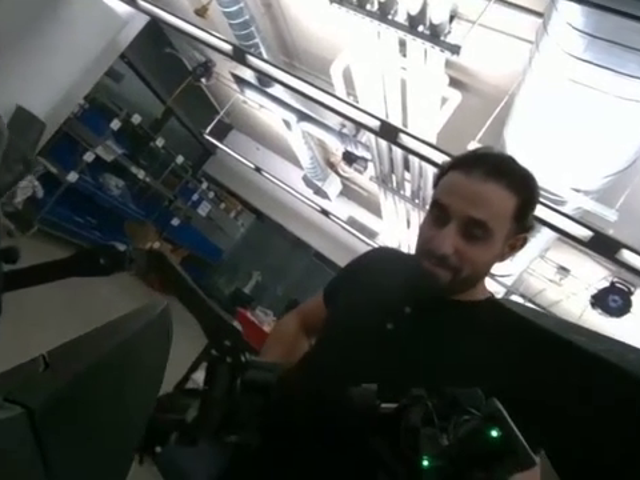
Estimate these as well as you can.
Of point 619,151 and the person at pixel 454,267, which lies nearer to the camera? the person at pixel 454,267
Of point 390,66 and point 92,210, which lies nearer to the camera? point 390,66
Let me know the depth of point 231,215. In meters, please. 5.75 metres
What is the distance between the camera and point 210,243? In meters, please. 5.85 metres
